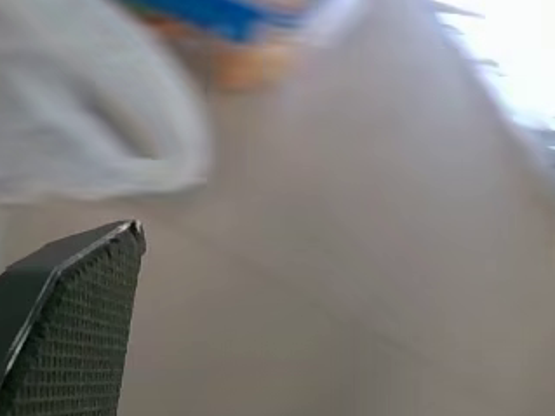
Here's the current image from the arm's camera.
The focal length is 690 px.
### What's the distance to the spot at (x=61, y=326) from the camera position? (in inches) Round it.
3 in

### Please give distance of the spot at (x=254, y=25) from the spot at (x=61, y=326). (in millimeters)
340 mm

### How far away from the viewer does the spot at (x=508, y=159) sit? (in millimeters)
455 mm

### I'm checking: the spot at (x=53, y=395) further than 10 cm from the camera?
no

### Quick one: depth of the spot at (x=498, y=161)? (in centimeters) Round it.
45 cm

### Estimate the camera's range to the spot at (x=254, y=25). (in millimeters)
393 mm

